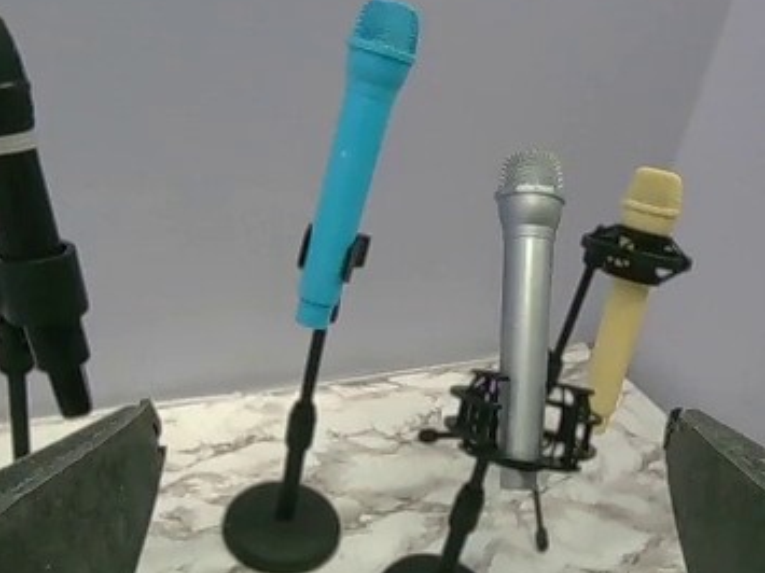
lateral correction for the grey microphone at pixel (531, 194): right
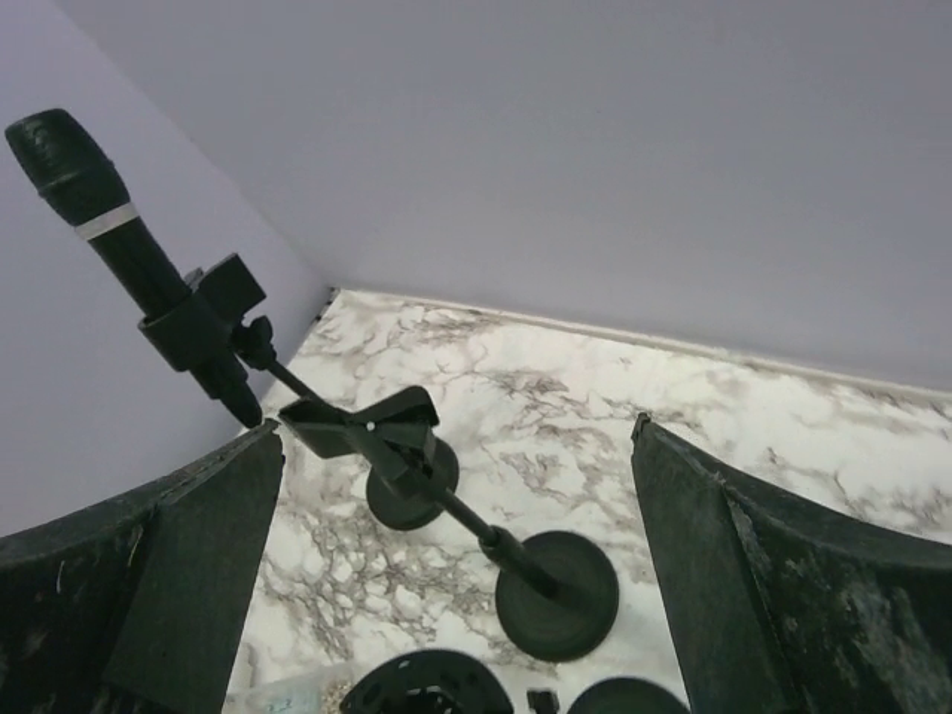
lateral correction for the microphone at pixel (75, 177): left
